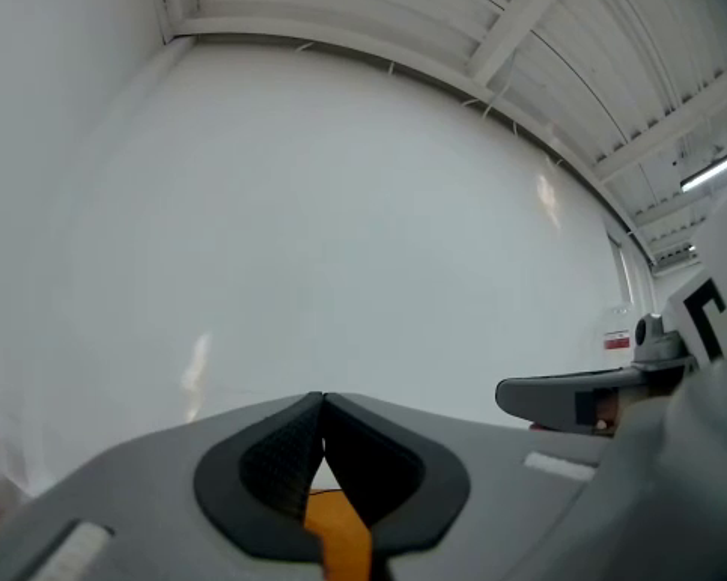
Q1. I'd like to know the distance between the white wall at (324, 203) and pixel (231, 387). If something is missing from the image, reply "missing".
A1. Approximately 676 millimeters.

